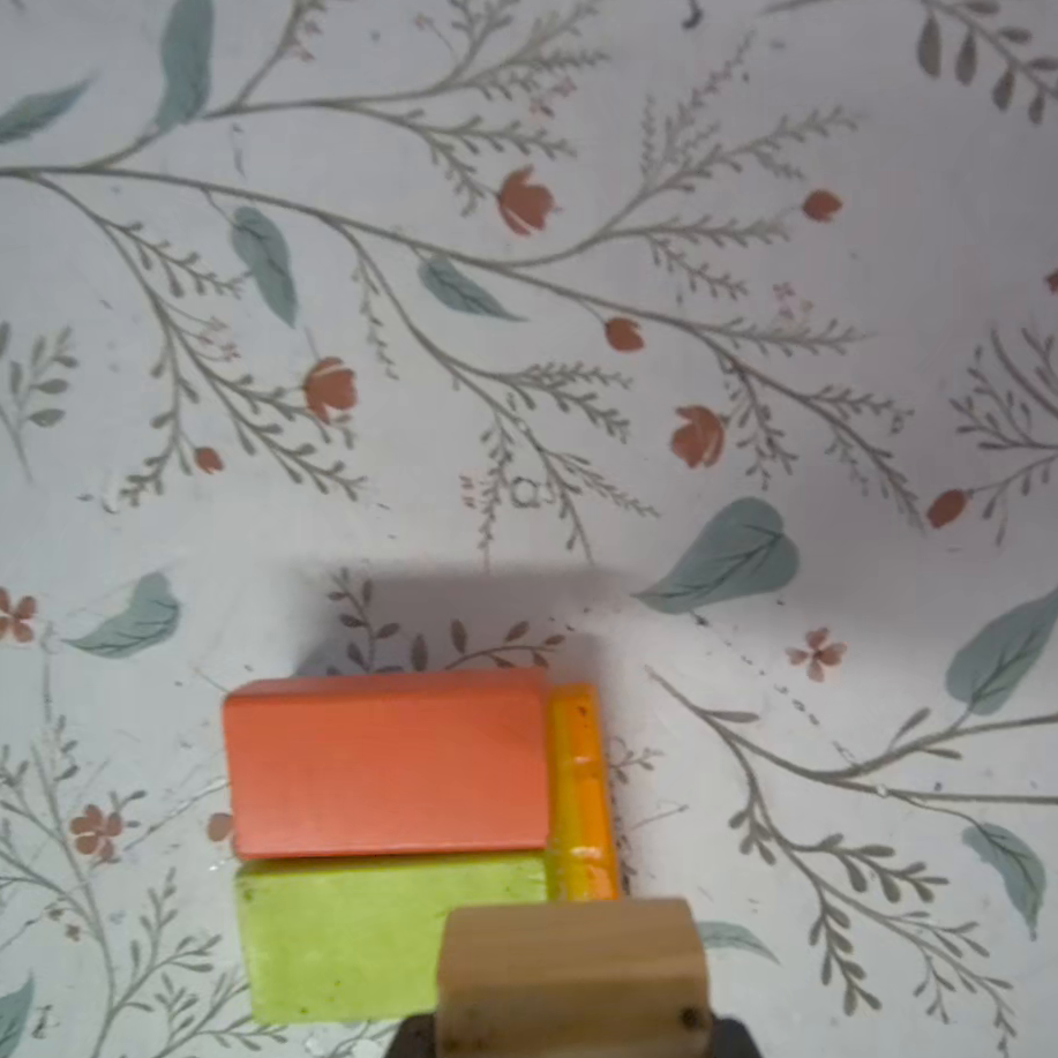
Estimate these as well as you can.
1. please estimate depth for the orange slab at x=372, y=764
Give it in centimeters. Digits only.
14.2
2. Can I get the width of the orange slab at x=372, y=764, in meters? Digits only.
0.031
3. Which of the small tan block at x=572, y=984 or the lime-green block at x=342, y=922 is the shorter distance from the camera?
small tan block
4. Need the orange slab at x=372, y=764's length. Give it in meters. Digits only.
0.059
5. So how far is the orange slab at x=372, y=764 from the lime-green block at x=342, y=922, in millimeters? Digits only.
30
